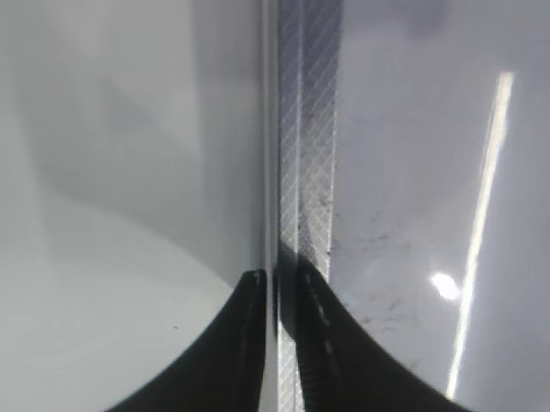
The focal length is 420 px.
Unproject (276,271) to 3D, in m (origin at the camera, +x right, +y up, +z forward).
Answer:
(0.000, -0.022, 0.115)

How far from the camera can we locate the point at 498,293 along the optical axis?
0.453 feet

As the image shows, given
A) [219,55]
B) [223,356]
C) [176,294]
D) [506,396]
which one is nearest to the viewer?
[223,356]

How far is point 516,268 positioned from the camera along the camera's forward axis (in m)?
0.136

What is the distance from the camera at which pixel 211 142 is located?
0.355 ft

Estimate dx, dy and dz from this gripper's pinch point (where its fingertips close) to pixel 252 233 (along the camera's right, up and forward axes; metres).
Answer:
(-0.009, 0.020, 0.000)

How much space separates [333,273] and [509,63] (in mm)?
73

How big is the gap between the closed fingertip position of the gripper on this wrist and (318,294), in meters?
0.023

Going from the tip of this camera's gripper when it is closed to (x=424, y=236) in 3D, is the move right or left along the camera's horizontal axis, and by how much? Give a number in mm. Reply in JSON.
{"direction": "right", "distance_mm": 42}

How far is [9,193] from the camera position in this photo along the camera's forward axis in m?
0.100

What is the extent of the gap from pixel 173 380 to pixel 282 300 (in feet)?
0.168

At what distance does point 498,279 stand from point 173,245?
10.2cm

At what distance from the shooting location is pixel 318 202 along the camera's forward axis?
0.111 m

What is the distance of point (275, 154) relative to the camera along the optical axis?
0.346ft

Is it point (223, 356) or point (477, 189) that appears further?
point (477, 189)

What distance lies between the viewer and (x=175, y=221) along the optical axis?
0.114 metres

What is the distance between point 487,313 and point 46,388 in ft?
0.451

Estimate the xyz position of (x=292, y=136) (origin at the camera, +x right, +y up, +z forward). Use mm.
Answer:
(4, 14, 104)

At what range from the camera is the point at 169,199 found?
4.37 inches

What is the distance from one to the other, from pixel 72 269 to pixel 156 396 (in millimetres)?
59

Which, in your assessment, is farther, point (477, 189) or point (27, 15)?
point (477, 189)

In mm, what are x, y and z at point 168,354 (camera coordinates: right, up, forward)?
(-32, -49, 129)

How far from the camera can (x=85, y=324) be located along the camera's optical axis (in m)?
0.118

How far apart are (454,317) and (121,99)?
119 mm

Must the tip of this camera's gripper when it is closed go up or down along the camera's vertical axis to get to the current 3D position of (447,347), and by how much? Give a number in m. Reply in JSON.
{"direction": "down", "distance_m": 0.020}

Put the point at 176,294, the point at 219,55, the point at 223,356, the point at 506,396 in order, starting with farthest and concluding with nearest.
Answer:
the point at 506,396
the point at 176,294
the point at 219,55
the point at 223,356

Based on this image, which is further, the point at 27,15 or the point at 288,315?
the point at 288,315
